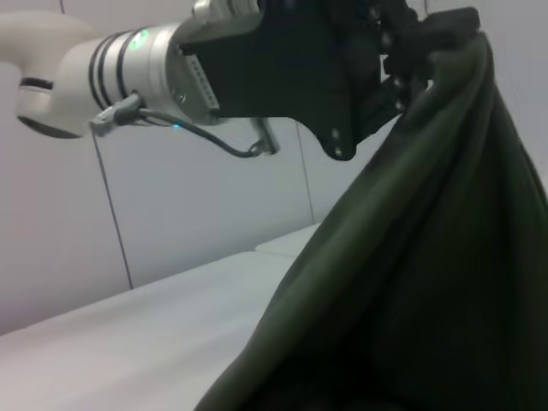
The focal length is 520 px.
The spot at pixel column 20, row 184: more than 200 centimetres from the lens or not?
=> no
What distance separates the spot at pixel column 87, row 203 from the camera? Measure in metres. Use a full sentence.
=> In camera coordinates, the spot at pixel column 87, row 203 has a depth of 0.852 metres.
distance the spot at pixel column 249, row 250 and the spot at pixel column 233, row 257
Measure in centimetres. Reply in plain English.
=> Straight-line distance, the spot at pixel column 249, row 250 to the spot at pixel column 233, row 257: 9.8 centimetres.
